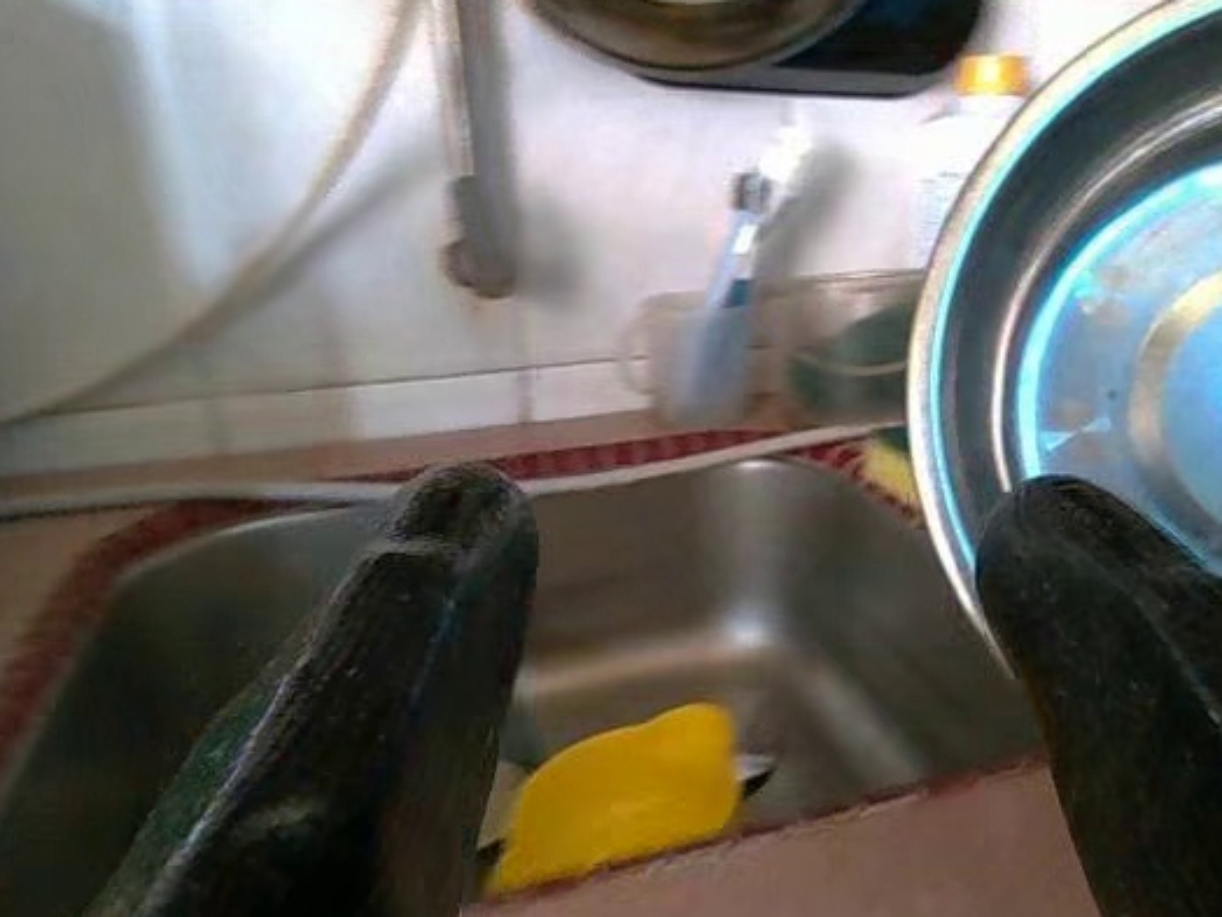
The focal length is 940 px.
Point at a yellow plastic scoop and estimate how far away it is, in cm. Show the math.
Position in the image: (651, 787)
Edges: (513, 823), (736, 761)
Size in pixels = sqrt((736 - 513)^2 + (823 - 761)^2) = 231 px
Actual size: about 10.7 cm
Depth = focal length * actual size / size in pixels = 940 * 10.7 / 231 = 43.5 cm
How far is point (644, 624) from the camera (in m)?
0.59
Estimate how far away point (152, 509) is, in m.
0.48
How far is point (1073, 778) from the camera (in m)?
0.08
